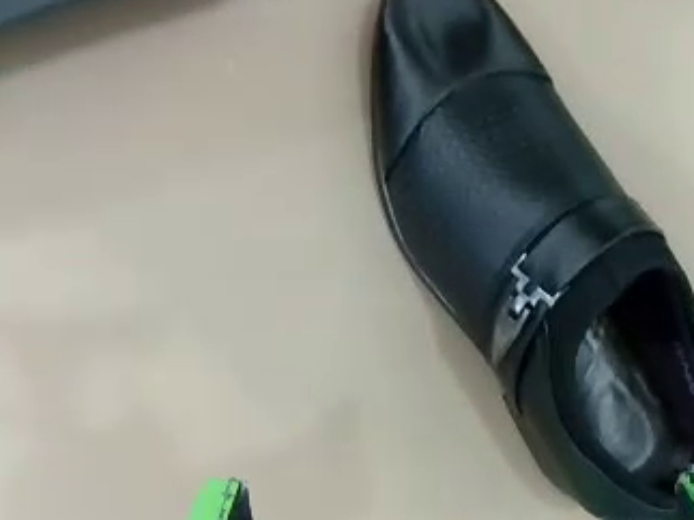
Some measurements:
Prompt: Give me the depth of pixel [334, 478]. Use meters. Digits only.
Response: 0.344

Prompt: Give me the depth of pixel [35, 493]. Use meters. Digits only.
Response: 0.317

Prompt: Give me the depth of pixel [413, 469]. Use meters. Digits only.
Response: 0.351

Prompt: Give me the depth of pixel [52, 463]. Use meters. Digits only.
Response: 0.319

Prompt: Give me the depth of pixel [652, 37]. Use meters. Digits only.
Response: 0.390

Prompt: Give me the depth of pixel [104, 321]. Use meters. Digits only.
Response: 0.328

